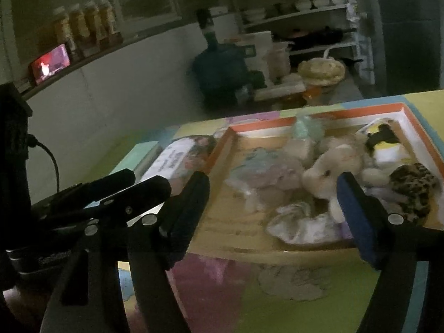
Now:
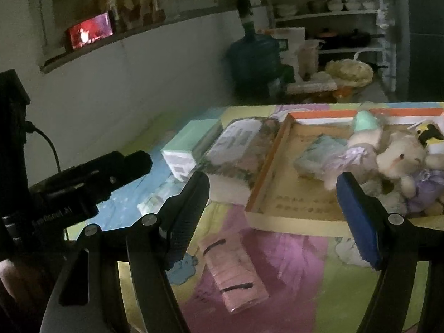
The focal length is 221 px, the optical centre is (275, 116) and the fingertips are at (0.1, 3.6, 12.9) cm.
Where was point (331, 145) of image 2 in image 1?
[262, 161]
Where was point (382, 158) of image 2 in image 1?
[308, 175]
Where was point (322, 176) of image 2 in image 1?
[250, 196]
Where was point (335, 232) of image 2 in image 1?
[261, 258]
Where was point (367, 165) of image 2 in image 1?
[287, 185]
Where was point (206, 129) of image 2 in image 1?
[144, 153]
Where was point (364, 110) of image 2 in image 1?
[305, 116]
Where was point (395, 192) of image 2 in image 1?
[325, 214]
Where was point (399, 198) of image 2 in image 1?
[327, 222]
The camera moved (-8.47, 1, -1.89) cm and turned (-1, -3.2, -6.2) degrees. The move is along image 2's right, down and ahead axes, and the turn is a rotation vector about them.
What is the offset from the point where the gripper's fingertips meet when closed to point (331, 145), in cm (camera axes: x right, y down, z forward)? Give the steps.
Same point in image 1: (262, 161)
Lens distortion: small
Corrected for the turn = (262, 161) rotated by (1, 3.2, 6.2) degrees = (270, 156)
Parallax in x = 270 - 331 = -61 px
Pixels from centre = 270 - 275 = -5 px
Depth = (focal length * move right - pixels from centre * move ahead) / parallax = (221 * (-8.47) - (-5) * (-1.89)) / (-61) = (-1871.87 - 9.45) / (-61) = -1881.32 / (-61) = 30.8 cm
Right of the camera: about 8.1 cm
Down from the camera: about 4.2 cm
Offset = (right, down, depth) - fingertips = (8.1, 4.2, 30.8) - (0.1, 3.6, 12.9) = (8.0, 0.6, 17.9) cm
Between the fingers? no
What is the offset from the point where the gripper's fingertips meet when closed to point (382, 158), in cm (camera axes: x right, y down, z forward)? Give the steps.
Same point in image 1: (308, 175)
Lens distortion: too large to triangulate
Depth by eye: about 22.8 cm
Right of the camera: about 12.2 cm
Down from the camera: about 4.8 cm
Offset = (right, down, depth) - fingertips = (12.2, 4.8, 22.8) - (0.1, 3.6, 12.9) = (12.1, 1.2, 9.9) cm
Between the fingers? no
